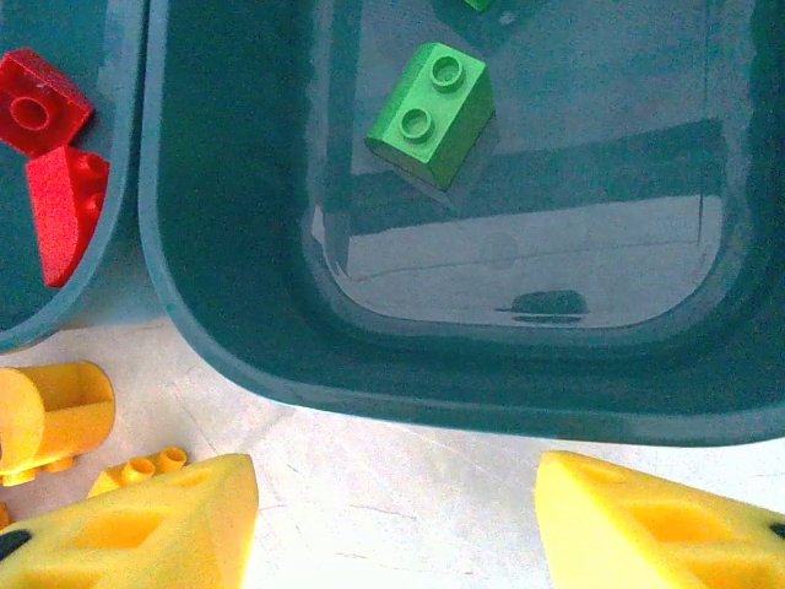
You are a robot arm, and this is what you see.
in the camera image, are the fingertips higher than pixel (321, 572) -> Yes.
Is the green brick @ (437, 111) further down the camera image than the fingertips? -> No.
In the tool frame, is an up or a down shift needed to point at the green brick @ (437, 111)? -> Up.
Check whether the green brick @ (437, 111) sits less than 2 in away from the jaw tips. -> No.
